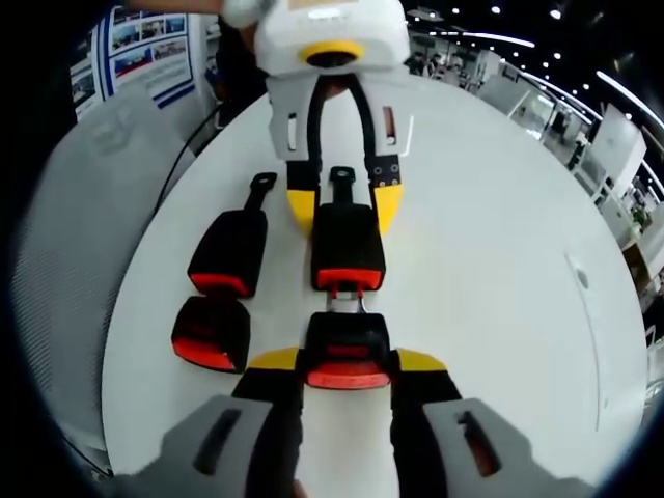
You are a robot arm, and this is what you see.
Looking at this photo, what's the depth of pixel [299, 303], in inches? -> 6.1 in.
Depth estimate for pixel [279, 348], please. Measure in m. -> It's 0.135 m away.
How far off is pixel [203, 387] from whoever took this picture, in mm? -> The camera is 110 mm from pixel [203, 387].
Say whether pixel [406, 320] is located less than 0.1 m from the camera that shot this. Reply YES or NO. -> NO.
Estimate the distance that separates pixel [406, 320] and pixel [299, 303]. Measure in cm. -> About 7.9 cm apart.
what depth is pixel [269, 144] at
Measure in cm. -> It's about 29.0 cm away.
